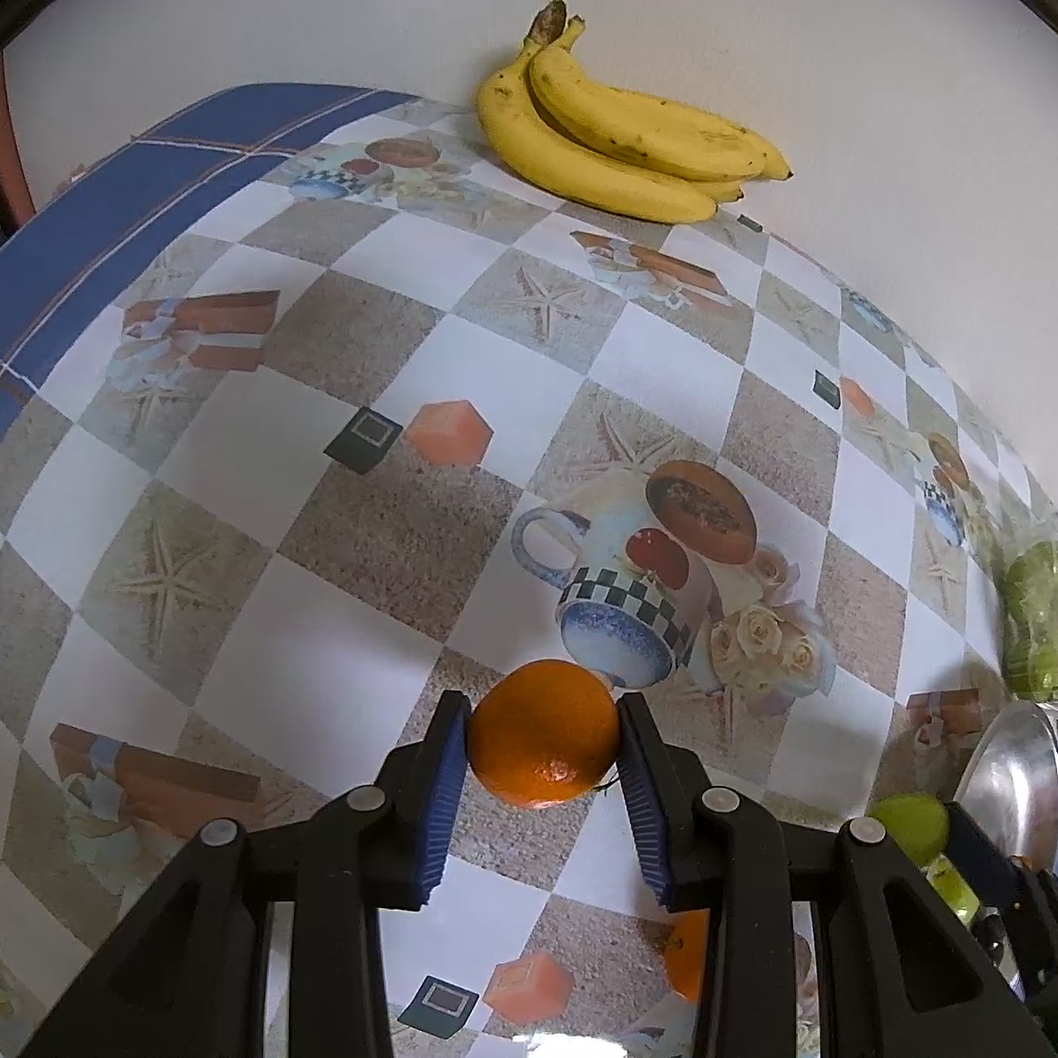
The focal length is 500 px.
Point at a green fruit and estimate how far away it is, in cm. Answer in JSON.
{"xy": [914, 820], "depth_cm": 13.5}
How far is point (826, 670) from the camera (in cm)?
18.8
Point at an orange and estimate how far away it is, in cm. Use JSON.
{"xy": [543, 732], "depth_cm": 10.2}
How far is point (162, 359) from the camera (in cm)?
16.3
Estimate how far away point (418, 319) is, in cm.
19.2
